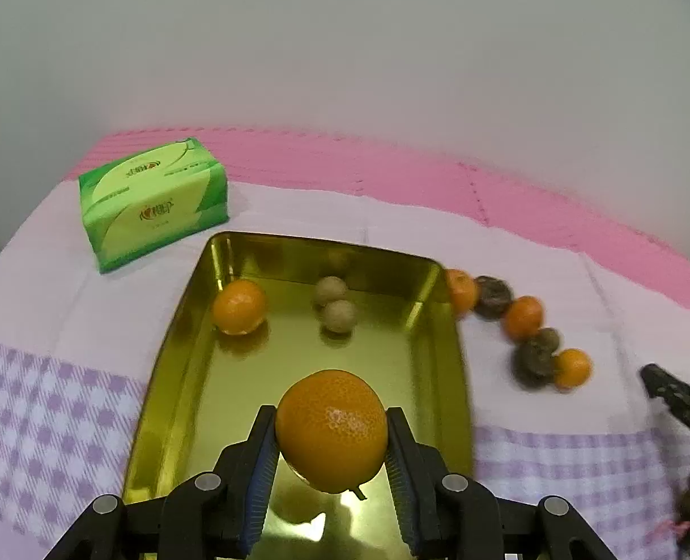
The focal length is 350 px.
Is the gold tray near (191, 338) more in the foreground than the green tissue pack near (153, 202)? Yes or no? Yes.
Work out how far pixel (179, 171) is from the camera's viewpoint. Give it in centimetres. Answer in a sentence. The distance from the camera to pixel (179, 171) is 26.7 centimetres.
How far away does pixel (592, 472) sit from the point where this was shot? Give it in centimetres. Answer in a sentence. The distance between the lens and pixel (592, 472) is 20.1 centimetres.
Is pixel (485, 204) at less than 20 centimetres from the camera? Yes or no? No.
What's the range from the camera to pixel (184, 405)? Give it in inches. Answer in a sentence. The camera is separated from pixel (184, 405) by 7.6 inches.
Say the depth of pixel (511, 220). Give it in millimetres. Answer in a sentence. Along the camera's viewing axis, pixel (511, 220) is 408 millimetres out.
